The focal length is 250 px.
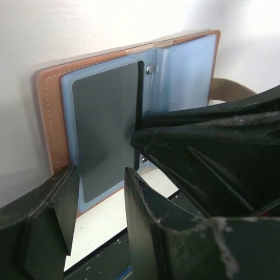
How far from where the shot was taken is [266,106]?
160mm

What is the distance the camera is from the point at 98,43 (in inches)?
5.33

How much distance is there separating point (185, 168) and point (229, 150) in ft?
0.09

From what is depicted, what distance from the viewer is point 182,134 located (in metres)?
0.15

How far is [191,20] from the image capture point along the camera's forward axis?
7.27 inches

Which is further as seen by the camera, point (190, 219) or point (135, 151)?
point (135, 151)

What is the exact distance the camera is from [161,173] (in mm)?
246

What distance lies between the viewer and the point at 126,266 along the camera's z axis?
0.27 m

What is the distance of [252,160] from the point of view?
0.15 meters

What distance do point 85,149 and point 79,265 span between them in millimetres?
121

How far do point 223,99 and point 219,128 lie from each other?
10.8cm

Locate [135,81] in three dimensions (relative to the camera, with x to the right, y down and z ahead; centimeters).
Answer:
(-0.4, -3.6, 15.7)

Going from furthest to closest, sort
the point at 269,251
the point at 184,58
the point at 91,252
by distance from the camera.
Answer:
the point at 91,252 → the point at 184,58 → the point at 269,251

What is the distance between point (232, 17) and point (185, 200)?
7.54 inches

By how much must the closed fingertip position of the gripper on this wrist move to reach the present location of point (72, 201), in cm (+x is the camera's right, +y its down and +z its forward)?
(-1.0, 1.2, -2.7)

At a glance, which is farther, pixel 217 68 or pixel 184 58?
pixel 217 68

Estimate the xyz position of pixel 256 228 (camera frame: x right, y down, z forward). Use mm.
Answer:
(15, 11, 34)

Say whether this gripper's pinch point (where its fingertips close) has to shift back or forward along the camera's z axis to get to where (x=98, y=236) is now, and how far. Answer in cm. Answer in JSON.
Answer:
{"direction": "forward", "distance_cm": 6.3}

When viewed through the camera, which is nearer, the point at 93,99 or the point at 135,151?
the point at 93,99

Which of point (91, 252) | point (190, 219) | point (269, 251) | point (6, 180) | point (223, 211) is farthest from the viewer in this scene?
point (91, 252)

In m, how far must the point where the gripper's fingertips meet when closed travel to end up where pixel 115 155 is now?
0.03

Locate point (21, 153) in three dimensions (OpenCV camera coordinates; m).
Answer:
(-0.062, 0.007, 0.126)

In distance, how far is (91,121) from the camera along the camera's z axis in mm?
144

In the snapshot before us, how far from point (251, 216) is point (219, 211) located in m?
0.02

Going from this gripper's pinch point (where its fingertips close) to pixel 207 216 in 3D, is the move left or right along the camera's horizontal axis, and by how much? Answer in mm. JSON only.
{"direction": "right", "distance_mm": 64}

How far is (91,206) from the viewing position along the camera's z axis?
0.576ft
